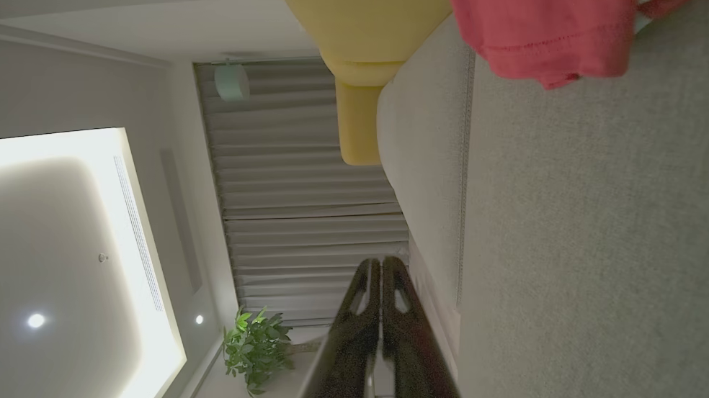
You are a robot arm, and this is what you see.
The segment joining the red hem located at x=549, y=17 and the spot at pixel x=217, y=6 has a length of 193.2cm.
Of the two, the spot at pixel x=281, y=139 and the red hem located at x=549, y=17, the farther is the spot at pixel x=281, y=139.
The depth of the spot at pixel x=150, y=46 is 267.7cm.
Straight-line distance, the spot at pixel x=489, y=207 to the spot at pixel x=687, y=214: 18.1cm.
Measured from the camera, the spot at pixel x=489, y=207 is 29.7cm away.
